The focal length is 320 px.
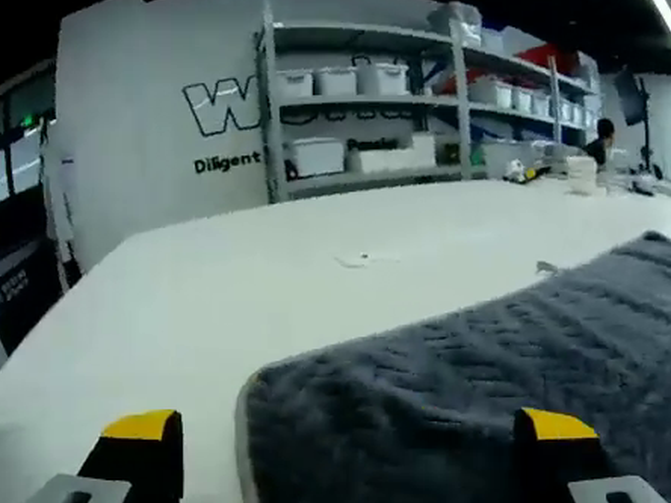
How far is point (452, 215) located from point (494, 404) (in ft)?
1.665

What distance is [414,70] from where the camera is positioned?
2707 millimetres

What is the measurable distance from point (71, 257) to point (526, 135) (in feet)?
15.882

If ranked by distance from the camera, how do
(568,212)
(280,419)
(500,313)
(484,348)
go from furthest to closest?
1. (568,212)
2. (500,313)
3. (484,348)
4. (280,419)

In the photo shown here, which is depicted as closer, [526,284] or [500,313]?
[500,313]

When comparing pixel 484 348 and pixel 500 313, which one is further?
pixel 500 313

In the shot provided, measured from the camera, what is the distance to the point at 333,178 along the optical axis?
223.2 cm

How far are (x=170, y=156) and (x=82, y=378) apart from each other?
241.4 cm

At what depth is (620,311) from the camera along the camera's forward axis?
206mm

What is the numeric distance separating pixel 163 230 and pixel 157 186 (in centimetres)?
174.8

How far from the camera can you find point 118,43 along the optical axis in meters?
1.705

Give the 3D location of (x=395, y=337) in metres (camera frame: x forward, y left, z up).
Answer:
(0.227, -0.044, -0.063)

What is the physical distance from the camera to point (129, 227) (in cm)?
214.0

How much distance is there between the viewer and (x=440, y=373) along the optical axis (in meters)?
0.183

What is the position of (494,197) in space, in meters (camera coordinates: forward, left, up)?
(0.799, -0.436, 0.156)

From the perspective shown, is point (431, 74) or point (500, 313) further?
point (431, 74)

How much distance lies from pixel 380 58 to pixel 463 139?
1111 millimetres

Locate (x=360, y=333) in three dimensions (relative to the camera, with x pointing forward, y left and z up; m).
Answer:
(0.247, -0.020, -0.064)

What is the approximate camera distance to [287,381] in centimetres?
18.8

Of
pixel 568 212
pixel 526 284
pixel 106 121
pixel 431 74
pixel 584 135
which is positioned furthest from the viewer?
pixel 584 135

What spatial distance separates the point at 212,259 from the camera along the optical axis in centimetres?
47.5

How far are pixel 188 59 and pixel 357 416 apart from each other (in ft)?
9.035

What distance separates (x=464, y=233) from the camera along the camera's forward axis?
483mm
